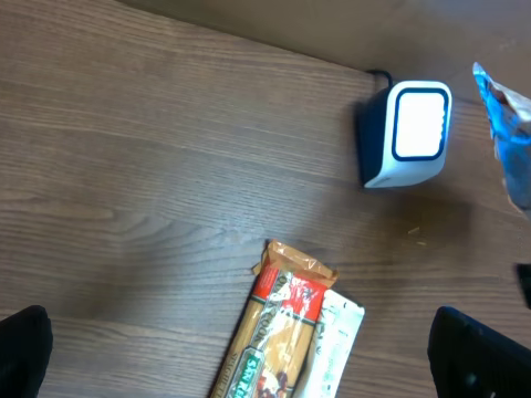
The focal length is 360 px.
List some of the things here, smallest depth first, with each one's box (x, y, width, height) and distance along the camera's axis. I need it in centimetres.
1. snack bar package: [211, 241, 126, 157], 40.0 cm
2. snack bar package: [293, 290, 72, 108], 43.0 cm

